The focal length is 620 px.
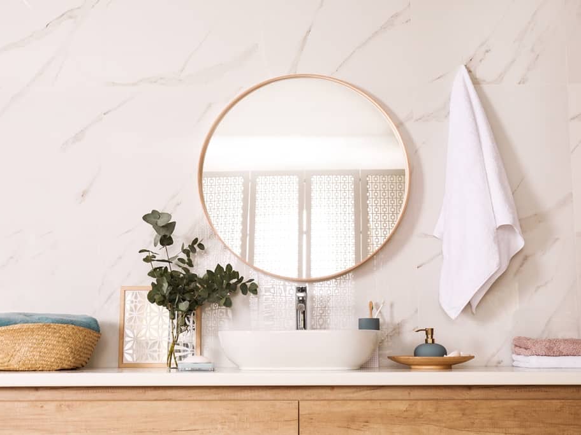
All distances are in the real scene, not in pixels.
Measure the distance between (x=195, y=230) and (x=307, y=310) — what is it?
18.7 inches

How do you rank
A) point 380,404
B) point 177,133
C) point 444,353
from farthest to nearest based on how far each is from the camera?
1. point 177,133
2. point 444,353
3. point 380,404

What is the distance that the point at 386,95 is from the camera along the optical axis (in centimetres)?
218

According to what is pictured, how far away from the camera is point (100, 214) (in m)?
2.16

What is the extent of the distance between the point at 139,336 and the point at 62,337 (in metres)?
0.30

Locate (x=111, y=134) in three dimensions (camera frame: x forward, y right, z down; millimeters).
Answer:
(2202, -631, -294)

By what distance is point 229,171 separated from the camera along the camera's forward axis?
216cm

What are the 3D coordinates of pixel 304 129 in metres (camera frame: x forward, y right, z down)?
(2.15, 0.05, -0.30)

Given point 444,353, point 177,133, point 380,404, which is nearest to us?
point 380,404

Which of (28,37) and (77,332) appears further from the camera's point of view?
(28,37)

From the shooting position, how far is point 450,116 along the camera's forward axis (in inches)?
84.1

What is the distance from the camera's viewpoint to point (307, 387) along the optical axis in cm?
159

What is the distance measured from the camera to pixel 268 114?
2.18 metres

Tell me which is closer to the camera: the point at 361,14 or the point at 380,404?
the point at 380,404

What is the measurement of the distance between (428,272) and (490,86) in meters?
0.70

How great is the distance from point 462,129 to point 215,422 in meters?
1.23

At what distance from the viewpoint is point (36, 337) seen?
1.80 meters

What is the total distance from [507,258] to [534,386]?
1.80ft

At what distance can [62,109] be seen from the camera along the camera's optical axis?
7.28 feet

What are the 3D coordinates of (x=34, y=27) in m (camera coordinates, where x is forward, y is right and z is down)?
(2.27, -0.93, -0.69)

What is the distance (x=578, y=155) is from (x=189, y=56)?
1.41 metres

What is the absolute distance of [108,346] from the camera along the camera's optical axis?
6.84 ft

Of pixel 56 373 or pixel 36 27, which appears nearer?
pixel 56 373
